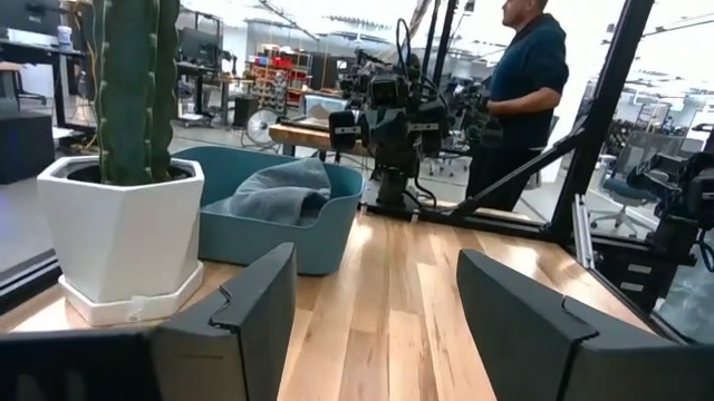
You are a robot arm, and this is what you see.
* **the teal bin at (239, 238) separation from fingertips:** 37.3 centimeters
